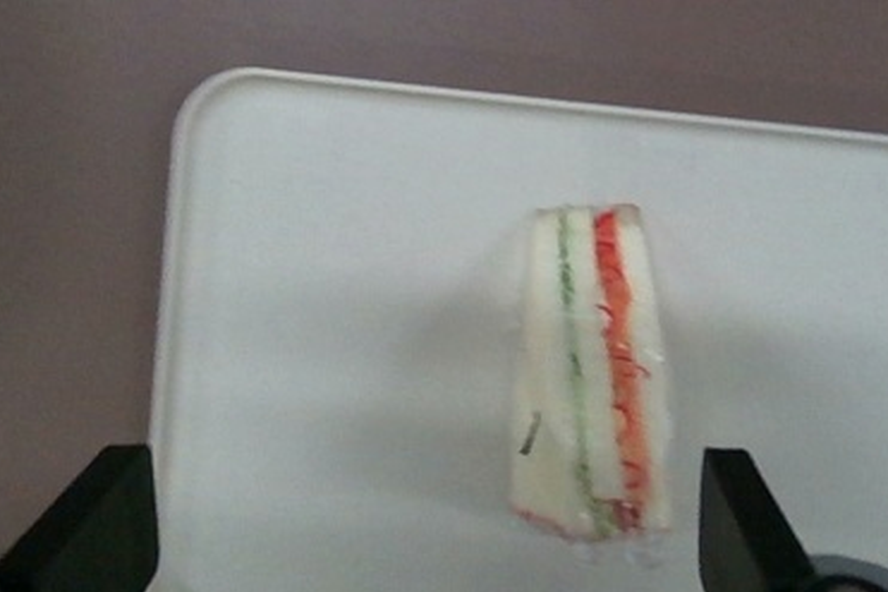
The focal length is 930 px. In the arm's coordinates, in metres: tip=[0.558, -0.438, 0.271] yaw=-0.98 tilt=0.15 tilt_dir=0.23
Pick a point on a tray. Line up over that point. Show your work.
Tray: pixel (345, 212)
Spot straight below the gripper: (445, 261)
Error right in the image ≈ -0.044 m
Error up in the image ≈ 0.024 m
Image right, in the arm's axes = (cos(yaw), sin(yaw)) = (cos(-0.98), sin(-0.98)) = (0.557, -0.830)
Image up, in the arm's axes = (-sin(yaw), cos(yaw)) = (0.830, 0.557)
Move = error right × image right + error up × image up = -0.044 × (0.557, -0.830) + 0.024 × (0.830, 0.557) = (-0.005, 0.050) m
Goal = tip + move = (0.558, -0.438) + (-0.005, 0.050) = (0.553, -0.388) m
Length of the move = √((-0.005)² + 0.050²) = 0.050 m
Lined up before moving (within 0.02 m)? 0.050 ≥ 0.02, so no
